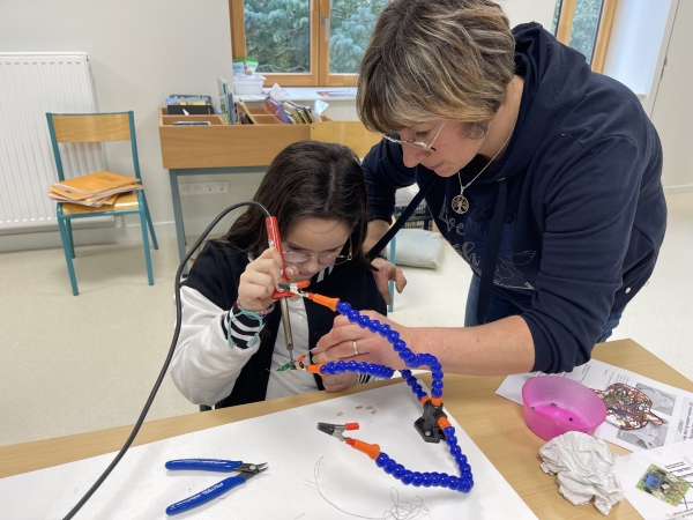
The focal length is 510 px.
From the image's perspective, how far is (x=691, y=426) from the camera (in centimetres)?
90

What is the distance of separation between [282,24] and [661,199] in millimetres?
3192

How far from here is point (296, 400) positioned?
0.92 m

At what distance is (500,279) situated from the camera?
118 cm

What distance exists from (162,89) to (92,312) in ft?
4.59

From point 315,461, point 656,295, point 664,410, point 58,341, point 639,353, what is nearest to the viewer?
point 315,461

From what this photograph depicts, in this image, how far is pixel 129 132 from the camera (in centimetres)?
292

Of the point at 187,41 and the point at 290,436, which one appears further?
the point at 187,41

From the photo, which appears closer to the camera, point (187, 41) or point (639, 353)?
point (639, 353)

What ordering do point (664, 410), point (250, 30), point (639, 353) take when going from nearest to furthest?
point (664, 410) → point (639, 353) → point (250, 30)

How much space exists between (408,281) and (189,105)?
1.62m

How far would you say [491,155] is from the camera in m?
1.03

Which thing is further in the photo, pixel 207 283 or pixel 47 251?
pixel 47 251

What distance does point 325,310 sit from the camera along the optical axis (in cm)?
112

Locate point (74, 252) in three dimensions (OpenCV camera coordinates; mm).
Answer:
(-1703, -47, 3172)

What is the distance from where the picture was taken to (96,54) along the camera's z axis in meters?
2.89

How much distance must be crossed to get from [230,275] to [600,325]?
0.70 meters

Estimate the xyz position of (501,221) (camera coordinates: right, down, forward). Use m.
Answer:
(0.31, -0.08, 1.02)

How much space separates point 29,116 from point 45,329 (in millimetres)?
1272

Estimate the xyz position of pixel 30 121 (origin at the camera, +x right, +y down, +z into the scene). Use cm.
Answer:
(-178, -78, 286)

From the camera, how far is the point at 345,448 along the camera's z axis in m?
0.81

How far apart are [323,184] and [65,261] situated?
2.66 meters

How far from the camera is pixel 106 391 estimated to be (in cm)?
203
